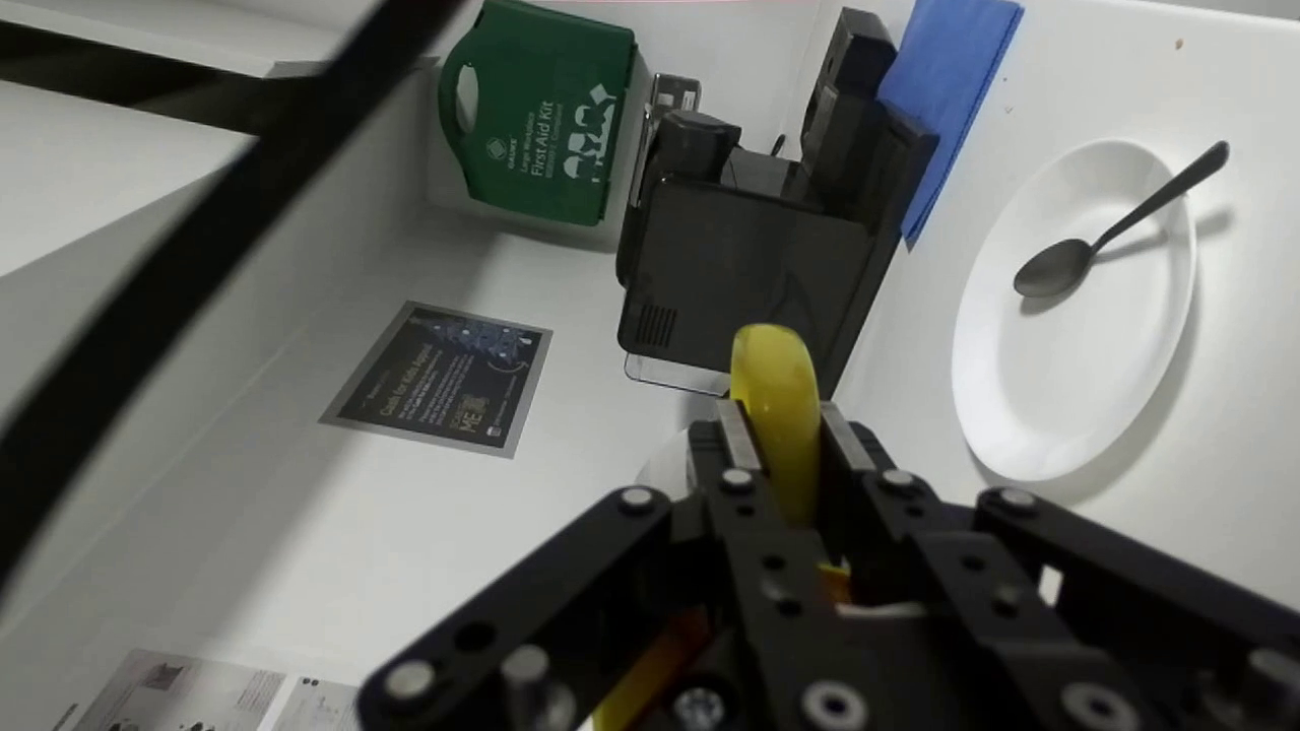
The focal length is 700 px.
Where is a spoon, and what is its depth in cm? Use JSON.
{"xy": [1058, 265], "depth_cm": 38.7}
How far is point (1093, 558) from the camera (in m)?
0.105
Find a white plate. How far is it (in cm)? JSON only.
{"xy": [1058, 358], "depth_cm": 38.8}
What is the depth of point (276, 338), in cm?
86.9
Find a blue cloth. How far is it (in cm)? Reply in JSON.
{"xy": [959, 34], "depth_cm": 60.6}
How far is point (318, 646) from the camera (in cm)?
58.1
